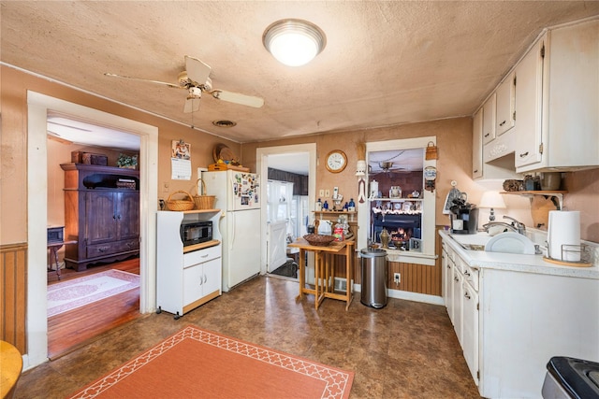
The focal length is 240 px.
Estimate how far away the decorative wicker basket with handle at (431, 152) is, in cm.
310.5
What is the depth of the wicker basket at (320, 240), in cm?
294.3
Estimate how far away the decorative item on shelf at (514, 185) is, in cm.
227.7
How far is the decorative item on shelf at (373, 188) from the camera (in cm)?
356.4
